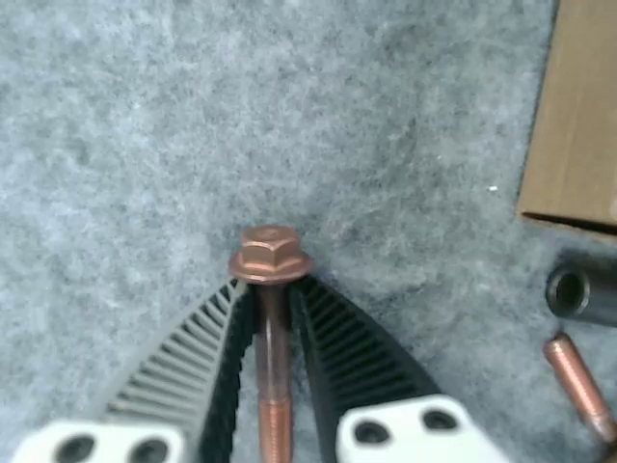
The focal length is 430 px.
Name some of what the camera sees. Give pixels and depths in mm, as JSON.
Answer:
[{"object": "loose sleeve", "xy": [583, 292], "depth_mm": 127}, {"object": "copper bolt", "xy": [271, 258], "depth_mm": 105}]

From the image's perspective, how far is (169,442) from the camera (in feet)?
0.23

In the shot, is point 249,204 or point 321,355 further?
point 249,204

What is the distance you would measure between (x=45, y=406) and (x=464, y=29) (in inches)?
6.41

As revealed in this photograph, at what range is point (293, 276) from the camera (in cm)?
10.7

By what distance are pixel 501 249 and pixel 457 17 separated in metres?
0.07

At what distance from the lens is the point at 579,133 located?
0.370 ft

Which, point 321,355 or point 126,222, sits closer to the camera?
point 321,355

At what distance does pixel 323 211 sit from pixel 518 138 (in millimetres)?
65

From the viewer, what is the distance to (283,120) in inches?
4.93

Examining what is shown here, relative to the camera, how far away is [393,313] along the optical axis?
0.13 meters

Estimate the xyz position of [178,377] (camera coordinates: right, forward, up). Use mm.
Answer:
(-26, 88, -29)

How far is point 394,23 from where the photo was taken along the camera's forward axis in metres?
0.13

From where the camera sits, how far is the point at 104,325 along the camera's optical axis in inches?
4.80

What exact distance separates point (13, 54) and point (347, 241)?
10.4cm

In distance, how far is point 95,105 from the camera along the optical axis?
0.12m

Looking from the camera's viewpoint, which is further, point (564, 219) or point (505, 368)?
point (505, 368)

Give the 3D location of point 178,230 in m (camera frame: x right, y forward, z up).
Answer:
(-0.036, 0.123, 0.001)
